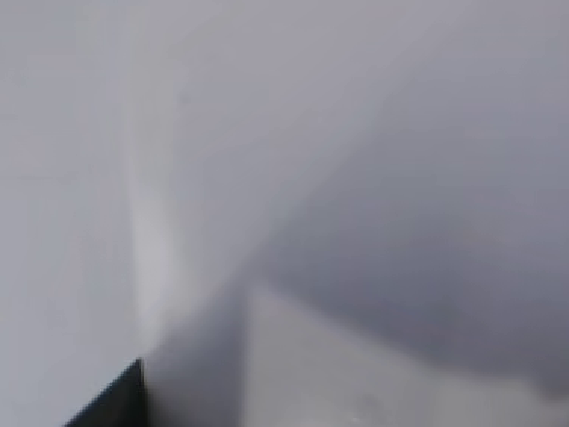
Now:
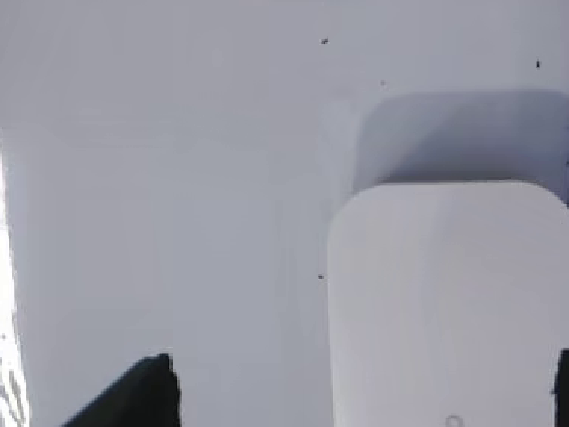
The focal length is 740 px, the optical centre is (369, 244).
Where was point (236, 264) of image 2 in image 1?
[45, 120]
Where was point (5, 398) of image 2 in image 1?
out of view
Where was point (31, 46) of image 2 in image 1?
out of view
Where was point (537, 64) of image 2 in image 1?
out of view
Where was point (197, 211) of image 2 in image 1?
out of view
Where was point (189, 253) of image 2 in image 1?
out of view
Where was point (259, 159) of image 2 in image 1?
out of view
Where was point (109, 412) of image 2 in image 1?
on the gripper
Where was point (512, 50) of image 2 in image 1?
out of view
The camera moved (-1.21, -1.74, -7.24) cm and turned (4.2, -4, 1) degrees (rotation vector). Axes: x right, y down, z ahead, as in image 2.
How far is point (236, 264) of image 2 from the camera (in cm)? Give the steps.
Same point in image 1: (45, 120)
Lens distortion: small
Corrected for the turn = (45, 120) rotated by (-4.2, 4, -1) degrees = (106, 183)
Parallax in x = 106 − 236 = -130 px
Pixels from centre = 106 − 369 = -263 px
Depth = (focal length × move right − pixels from centre × move ahead) ÷ parallax = (740 × (-1.21) − (-263) × (-7.24)) ÷ (-130) = (-895.4 − 1904.12) ÷ (-130) = -2799.52 ÷ (-130) = 21.5 cm
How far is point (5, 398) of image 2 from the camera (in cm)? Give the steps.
Same point in image 1: out of view, so can't triangulate
Estimated depth ≈ 24.0 cm
